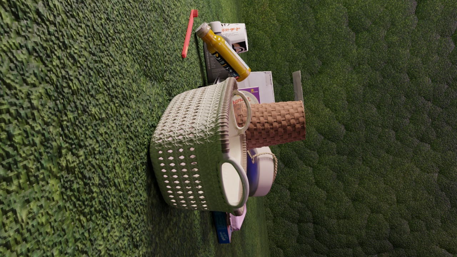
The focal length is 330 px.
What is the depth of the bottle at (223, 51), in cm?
90.4
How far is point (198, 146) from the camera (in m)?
0.491
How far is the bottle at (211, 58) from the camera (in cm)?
97.7
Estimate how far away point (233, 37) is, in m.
0.989
